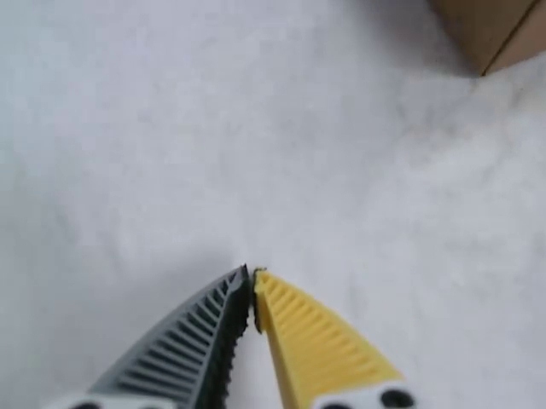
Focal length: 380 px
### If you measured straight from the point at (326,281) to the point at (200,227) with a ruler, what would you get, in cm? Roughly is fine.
6 cm

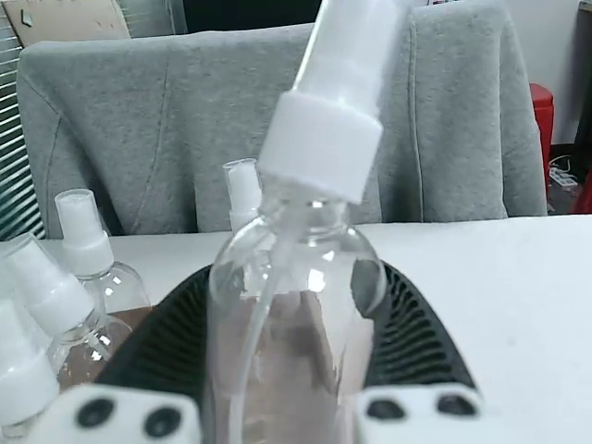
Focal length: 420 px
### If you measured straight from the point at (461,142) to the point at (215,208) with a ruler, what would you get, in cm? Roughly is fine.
27 cm

